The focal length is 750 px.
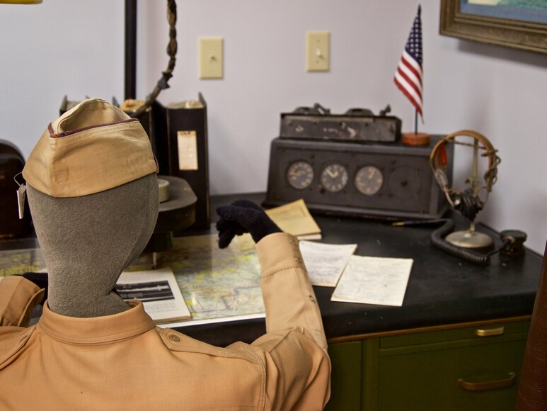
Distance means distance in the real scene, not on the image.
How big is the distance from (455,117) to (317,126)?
1.30 feet

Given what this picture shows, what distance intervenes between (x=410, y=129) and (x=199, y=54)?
656 mm

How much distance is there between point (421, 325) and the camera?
1379 millimetres

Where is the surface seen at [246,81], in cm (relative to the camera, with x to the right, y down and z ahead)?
(-7, -34, 205)

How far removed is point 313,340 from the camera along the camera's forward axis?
1131 mm

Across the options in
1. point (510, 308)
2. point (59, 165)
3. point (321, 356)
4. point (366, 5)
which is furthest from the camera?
point (366, 5)

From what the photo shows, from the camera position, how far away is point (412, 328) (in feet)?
4.52

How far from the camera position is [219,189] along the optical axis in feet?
6.95

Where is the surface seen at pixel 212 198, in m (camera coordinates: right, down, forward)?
(-0.17, -0.02, 2.07)

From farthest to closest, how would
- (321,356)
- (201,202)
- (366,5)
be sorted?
(366,5)
(201,202)
(321,356)

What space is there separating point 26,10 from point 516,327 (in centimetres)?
135

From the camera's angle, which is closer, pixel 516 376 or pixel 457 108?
pixel 516 376

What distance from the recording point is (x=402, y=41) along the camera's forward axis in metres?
2.13

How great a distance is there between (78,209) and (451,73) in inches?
54.5

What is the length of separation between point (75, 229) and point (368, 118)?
110 cm

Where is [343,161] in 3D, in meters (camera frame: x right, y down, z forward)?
(0.17, -0.11, 1.85)

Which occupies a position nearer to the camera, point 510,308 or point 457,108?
point 510,308

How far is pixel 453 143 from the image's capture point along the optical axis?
1824 mm

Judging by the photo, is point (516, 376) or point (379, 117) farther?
point (379, 117)

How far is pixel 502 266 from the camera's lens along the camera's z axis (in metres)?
1.55

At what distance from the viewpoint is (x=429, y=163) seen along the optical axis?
175 cm

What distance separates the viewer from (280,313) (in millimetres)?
1189

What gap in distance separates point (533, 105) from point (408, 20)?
1.87ft
